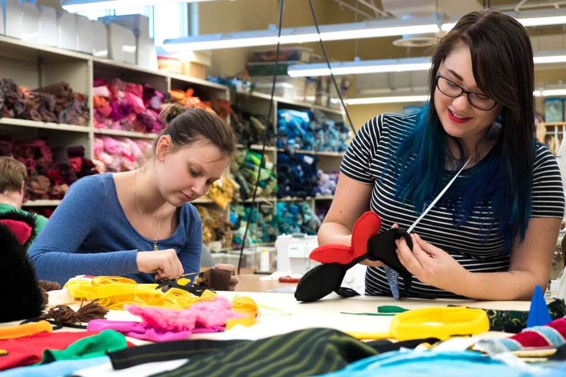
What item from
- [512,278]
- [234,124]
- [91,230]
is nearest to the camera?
[512,278]

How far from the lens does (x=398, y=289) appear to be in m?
1.32

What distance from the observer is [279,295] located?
137 cm

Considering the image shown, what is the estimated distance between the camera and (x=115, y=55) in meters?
4.73

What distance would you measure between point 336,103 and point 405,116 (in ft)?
20.9

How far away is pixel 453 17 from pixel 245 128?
2.60m

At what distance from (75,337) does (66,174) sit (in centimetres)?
352

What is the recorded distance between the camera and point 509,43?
49.7 inches

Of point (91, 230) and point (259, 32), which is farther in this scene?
point (259, 32)

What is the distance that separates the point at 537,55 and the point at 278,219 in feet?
10.9

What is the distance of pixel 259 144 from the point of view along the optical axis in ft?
21.3

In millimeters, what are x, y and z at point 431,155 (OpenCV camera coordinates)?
(362, -81, 1412)

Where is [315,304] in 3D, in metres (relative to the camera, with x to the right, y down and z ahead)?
(0.07, 0.25, 1.24)

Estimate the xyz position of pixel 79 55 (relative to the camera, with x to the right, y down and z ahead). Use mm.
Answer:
(-1526, -996, 4352)

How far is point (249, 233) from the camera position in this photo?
614cm

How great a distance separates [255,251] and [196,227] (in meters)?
3.26

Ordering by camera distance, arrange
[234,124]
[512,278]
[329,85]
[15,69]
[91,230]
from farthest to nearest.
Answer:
[329,85] → [234,124] → [15,69] → [91,230] → [512,278]

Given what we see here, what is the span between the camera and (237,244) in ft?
19.8

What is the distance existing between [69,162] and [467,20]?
3447 mm

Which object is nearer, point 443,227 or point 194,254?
point 443,227

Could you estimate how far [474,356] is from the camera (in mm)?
662

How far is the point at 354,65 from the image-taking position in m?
6.05

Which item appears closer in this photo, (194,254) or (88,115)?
(194,254)
